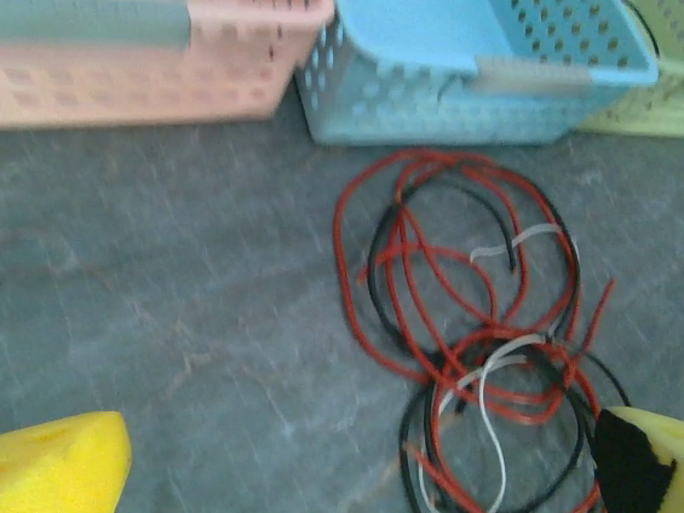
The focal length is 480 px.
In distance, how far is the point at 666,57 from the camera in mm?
465

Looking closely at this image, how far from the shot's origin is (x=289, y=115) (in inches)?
11.02

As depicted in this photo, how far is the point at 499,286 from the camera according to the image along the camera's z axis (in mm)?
286

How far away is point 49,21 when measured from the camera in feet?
0.522

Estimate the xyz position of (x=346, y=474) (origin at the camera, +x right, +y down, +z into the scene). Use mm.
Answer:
(2, 99, 214)

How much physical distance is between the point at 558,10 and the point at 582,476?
309 millimetres

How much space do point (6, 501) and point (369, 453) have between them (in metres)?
0.176

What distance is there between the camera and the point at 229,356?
0.216 meters

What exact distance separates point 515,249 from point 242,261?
6.81 inches

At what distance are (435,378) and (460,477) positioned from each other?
52 millimetres

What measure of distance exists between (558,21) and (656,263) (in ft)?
0.628

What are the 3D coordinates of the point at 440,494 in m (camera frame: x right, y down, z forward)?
(0.047, 0.113, 0.224)

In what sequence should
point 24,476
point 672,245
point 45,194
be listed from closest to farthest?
point 24,476 → point 45,194 → point 672,245

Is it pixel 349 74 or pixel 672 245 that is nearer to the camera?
pixel 349 74

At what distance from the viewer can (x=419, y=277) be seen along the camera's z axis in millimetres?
268

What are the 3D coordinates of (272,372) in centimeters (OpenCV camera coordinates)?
(-3.2, 5.3, 22.0)

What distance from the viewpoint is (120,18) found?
167mm

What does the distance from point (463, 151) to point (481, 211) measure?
0.044m

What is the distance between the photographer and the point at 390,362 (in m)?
0.239

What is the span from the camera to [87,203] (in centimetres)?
22.0

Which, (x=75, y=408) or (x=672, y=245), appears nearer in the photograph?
(x=75, y=408)

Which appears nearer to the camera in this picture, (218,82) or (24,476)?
(24,476)

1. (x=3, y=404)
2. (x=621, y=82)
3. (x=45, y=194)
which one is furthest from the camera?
(x=621, y=82)
